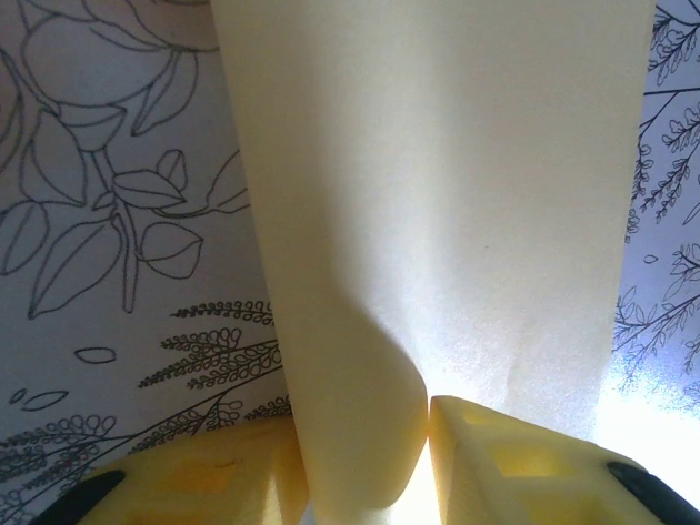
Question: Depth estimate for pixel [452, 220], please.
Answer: 82 mm, roughly.

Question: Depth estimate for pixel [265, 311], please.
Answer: 77 mm, roughly.

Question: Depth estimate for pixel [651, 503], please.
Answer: 54 mm, roughly.

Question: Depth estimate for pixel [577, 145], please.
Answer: 89 mm, roughly.

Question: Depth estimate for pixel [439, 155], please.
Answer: 76 mm, roughly.

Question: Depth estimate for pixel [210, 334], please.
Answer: 74 mm, roughly.

